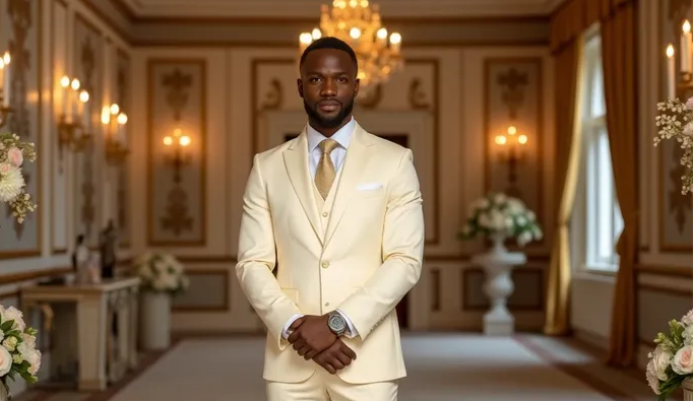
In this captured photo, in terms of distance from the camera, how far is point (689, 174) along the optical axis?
3550 mm

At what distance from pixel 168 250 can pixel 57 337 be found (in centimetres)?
352

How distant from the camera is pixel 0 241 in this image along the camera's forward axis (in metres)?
6.38

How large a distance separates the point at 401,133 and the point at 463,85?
0.85m

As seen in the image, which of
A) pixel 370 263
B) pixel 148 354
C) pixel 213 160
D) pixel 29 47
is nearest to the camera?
pixel 370 263

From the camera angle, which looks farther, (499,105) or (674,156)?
(499,105)

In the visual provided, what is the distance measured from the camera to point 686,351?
10.5 feet

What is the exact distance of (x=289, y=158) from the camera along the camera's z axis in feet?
8.11

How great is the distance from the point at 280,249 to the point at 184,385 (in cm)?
478

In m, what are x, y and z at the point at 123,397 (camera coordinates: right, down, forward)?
(-1.44, 1.27, 6.43)

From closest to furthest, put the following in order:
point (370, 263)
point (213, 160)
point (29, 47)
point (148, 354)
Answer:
1. point (370, 263)
2. point (29, 47)
3. point (148, 354)
4. point (213, 160)

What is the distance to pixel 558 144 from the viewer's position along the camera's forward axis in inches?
407

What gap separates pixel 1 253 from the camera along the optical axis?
6380 mm

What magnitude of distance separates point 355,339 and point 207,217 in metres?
8.61

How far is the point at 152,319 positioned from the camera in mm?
9223

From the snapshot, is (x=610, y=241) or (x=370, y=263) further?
(x=610, y=241)

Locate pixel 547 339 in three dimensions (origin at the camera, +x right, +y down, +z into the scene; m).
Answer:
(1.96, 1.36, 9.77)

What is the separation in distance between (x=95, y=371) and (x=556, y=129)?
574cm

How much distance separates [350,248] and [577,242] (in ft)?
26.4

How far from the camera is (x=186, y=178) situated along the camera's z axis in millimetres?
10780

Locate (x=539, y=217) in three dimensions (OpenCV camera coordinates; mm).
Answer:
(2088, 187, 10850)

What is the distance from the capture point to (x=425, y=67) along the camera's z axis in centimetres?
1086
